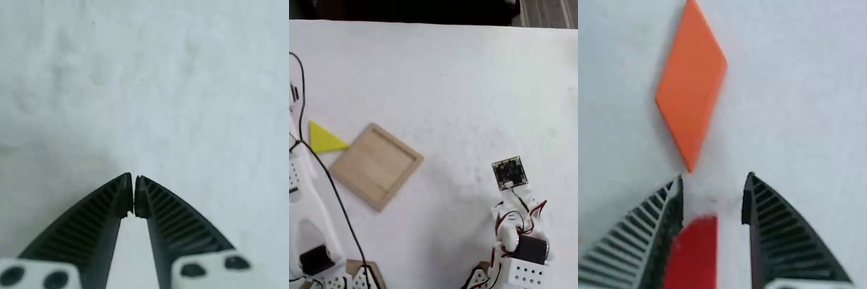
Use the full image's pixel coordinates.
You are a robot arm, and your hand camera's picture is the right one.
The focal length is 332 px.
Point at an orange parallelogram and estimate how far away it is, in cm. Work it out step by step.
Position in the image: (691, 81)
Opposite edges: (661, 74), (719, 93)
Size in the image = √((719 - 661)² + (93 - 74)²) = 61 px
Physical size ≈ 2.8 cm
Depth = focal length × physical size / size in the image = 332 × 2.8 / 61 = 15.2 cm
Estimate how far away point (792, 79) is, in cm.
14.8
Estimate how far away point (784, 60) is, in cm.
14.9
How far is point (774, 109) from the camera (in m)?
0.15
